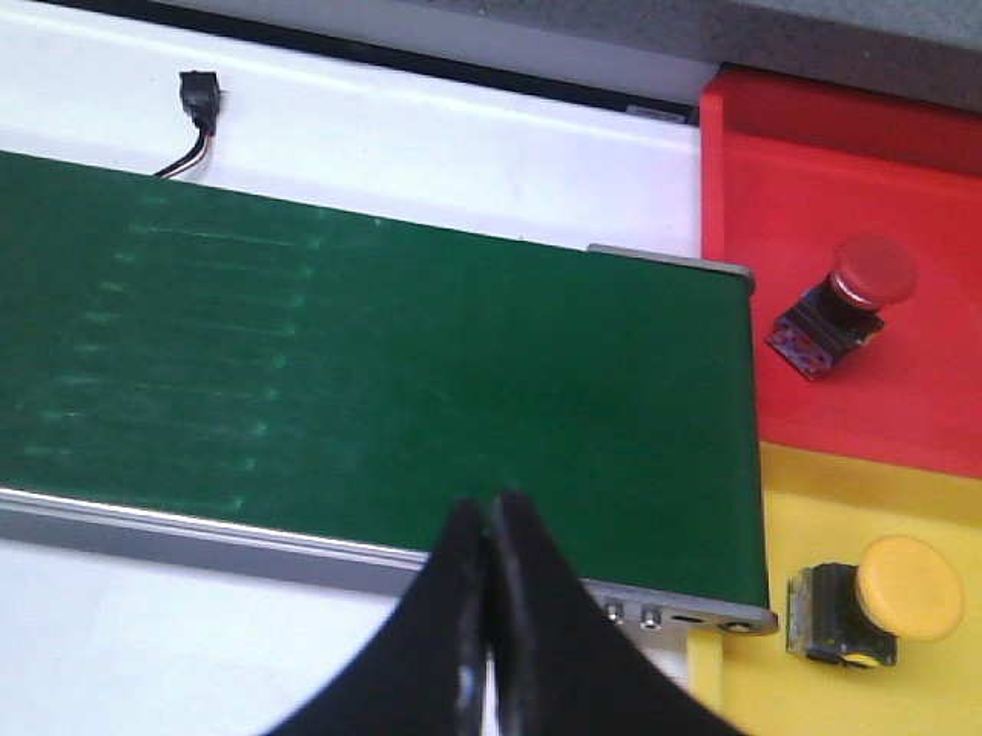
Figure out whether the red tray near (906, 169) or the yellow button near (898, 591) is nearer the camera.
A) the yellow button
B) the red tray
A) the yellow button
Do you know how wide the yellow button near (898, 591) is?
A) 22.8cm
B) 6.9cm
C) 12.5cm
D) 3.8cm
D) 3.8cm
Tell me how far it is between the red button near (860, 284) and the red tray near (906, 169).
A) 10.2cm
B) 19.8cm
B) 19.8cm
